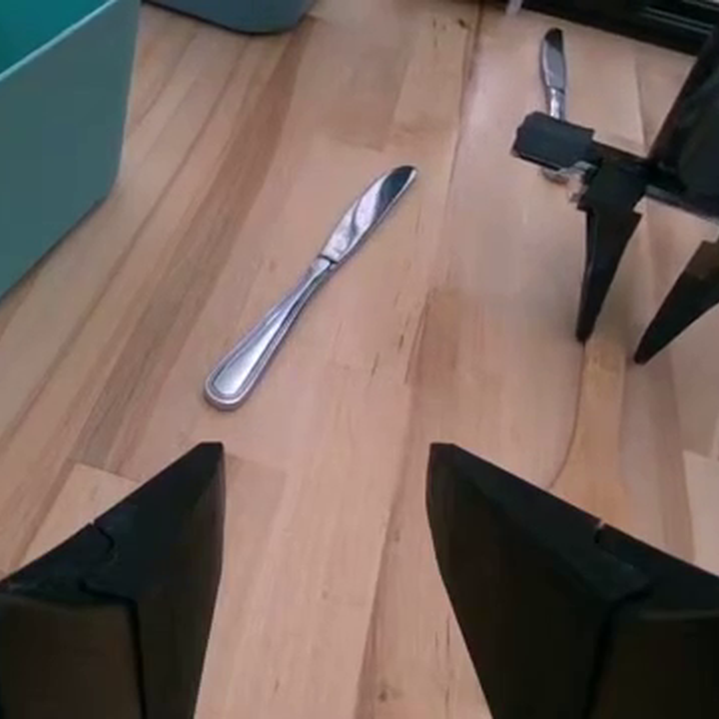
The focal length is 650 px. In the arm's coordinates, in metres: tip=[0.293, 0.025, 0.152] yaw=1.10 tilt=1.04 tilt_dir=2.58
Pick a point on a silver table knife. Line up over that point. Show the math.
Silver table knife: pixel (306, 290)
Where the gripper would land: (240, 689)
Gap right in the image ≈ 0.028 m
Gap up in the image ≈ 0.188 m
Image right, in the arm's axes = (cos(yaw), sin(yaw)) = (cos(1.10), sin(1.10)) = (0.454, 0.891)
Image up, in the arm's axes = (-sin(yaw), cos(yaw)) = (-0.891, 0.454)
Move = gap right × image right + gap up × image up = 0.028 × (0.454, 0.891) + 0.188 × (-0.891, 0.454) = (-0.155, 0.110) m
New position = tip + move = (0.293, 0.025) + (-0.155, 0.110) = (0.138, 0.135) m
Length of the move = √((-0.155)² + 0.110²) = 0.190 m
Lined up already (within 0.02 m)? 0.190 ≥ 0.02, so no
